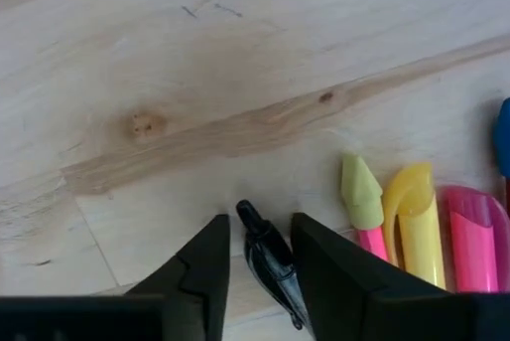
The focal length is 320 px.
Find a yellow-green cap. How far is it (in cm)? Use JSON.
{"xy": [360, 189], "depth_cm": 10.6}
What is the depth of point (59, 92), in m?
0.10
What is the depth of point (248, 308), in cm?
12.7
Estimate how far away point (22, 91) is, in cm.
10.4
